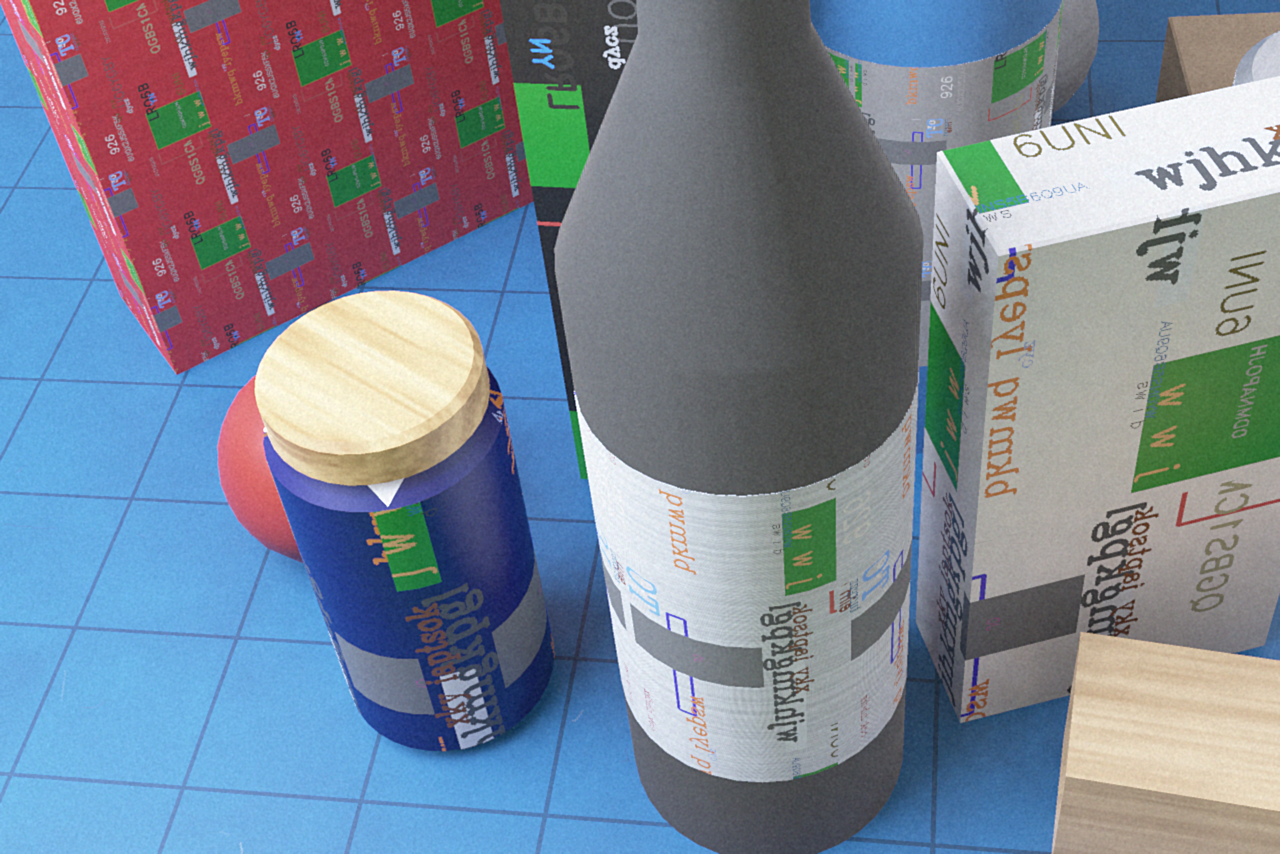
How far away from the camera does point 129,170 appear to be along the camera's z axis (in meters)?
0.559

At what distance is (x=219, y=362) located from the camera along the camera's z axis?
623 mm

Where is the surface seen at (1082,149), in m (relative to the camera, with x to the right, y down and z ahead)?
(0.098, -0.061, 0.386)

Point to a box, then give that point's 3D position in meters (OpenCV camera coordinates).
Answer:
[1102, 394], at (0.107, -0.008, 0.406)

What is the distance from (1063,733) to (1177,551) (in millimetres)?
65

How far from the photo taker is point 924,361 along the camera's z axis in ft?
1.750

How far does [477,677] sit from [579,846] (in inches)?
2.13

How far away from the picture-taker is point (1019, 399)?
1.312 feet

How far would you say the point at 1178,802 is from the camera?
42.0 cm

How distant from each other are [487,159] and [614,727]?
0.237 metres

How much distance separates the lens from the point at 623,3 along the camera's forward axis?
0.431 metres

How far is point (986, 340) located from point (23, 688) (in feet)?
1.038

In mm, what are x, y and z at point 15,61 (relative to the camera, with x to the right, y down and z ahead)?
(-274, -161, 767)

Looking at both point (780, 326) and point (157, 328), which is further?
point (157, 328)

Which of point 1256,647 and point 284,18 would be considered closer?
point 1256,647

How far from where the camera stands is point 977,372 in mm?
399

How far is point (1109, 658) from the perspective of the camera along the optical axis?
17.56 inches

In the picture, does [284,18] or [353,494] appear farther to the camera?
[284,18]
